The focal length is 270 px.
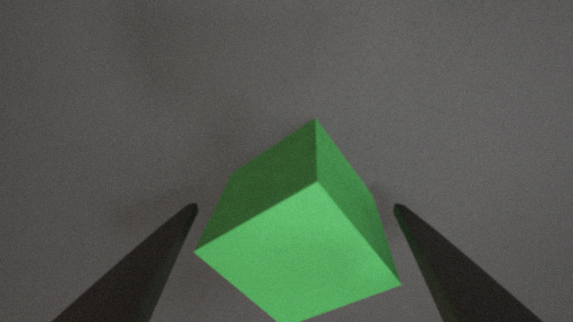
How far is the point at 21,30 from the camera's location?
10.1 cm

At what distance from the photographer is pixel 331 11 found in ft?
0.294

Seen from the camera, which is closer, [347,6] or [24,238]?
[347,6]

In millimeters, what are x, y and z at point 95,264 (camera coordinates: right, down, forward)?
(-114, 62, 164)

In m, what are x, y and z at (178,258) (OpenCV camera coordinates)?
(-0.061, 0.056, 0.155)

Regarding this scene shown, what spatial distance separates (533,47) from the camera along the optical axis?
9.0cm

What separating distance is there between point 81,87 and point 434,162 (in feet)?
0.482

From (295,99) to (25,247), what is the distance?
0.183m

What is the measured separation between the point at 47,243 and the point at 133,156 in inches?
3.60

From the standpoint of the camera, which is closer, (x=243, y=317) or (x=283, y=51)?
(x=283, y=51)

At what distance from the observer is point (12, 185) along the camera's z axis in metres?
0.138

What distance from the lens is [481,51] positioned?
9.2 cm

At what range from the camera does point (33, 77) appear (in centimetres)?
10.9

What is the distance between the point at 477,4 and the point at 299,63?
0.058 meters

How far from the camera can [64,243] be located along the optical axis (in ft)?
0.515

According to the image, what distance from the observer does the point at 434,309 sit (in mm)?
159

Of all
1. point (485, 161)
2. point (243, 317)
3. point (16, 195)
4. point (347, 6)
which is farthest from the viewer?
point (243, 317)

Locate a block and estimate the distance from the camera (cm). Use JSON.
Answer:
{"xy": [299, 230], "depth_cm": 7.6}
